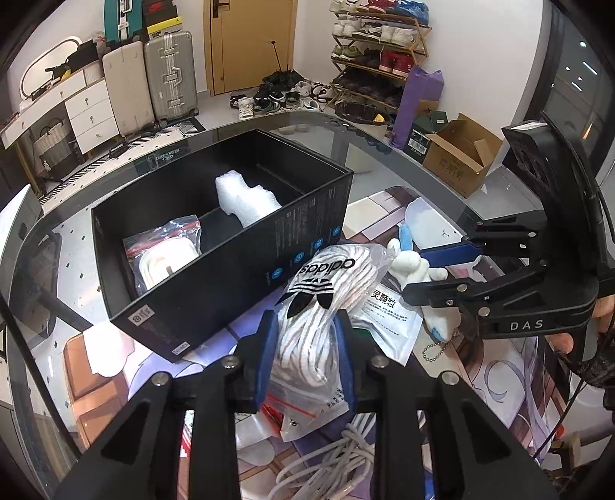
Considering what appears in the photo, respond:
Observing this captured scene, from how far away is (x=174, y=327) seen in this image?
114mm

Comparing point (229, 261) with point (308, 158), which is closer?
point (229, 261)

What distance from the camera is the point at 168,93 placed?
45.52 inches

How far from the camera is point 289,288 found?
0.478 feet

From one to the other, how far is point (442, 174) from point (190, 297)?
4.565ft

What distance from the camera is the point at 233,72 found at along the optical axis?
1685 mm

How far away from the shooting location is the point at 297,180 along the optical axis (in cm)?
20.3

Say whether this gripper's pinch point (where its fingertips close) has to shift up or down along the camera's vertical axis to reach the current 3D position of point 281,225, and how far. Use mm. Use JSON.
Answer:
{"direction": "up", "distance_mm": 52}

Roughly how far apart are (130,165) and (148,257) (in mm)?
257

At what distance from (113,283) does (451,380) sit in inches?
7.08

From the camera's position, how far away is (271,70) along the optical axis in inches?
73.23

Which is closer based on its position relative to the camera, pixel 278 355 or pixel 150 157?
pixel 278 355

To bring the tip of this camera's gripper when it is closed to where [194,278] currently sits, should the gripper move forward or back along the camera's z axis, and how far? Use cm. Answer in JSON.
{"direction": "back", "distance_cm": 2.4}

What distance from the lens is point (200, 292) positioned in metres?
0.115

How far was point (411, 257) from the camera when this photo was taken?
6.61 inches

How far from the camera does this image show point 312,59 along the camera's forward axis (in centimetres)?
170.3

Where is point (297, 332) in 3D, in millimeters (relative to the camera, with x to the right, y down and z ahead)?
(-4, 38, 111)

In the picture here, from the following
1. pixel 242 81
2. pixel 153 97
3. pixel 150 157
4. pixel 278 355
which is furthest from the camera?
pixel 242 81

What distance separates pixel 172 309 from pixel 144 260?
0.090 m

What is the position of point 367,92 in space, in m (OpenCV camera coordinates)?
(0.414, -1.103, 1.286)

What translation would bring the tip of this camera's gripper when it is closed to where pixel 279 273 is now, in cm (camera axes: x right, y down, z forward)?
(-1.9, -2.2, 3.9)

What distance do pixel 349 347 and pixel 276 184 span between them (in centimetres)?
18.2

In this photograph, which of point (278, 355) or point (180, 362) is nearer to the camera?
point (278, 355)

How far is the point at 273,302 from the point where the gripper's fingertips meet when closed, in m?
0.051

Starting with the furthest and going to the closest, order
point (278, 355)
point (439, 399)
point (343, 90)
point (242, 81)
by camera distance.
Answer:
1. point (242, 81)
2. point (343, 90)
3. point (278, 355)
4. point (439, 399)

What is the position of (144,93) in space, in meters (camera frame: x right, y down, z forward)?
(-1.121, -1.121, 1.048)

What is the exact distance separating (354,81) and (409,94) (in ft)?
1.743
